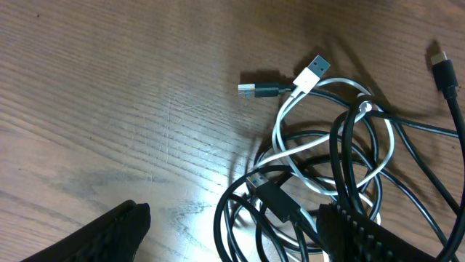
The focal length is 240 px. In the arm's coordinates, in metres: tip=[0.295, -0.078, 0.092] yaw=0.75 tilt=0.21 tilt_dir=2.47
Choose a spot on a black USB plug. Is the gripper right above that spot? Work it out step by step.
Black USB plug: pixel (270, 193)
Where the gripper would land: (237, 141)
Offset right in the picture ≈ 0.023 m
Offset up in the picture ≈ -0.018 m
Picture right, in the arm's axes = (cos(yaw), sin(yaw)) = (cos(0.75), sin(0.75)) = (0.732, 0.682)
Picture up, in the arm's axes = (-sin(yaw), cos(yaw)) = (-0.682, 0.732)
Move = offset right × picture right + offset up × picture up = 0.023 × (0.732, 0.682) + (-0.018) × (-0.682, 0.732) = (0.029, 0.003) m
Goal = tip + move = (0.295, -0.078) + (0.029, 0.003) = (0.324, -0.075) m
Length of the move = √(0.029² + 0.003²) = 0.029 m
Lined up (within 0.02 m)? 0.029 ≥ 0.02, so no
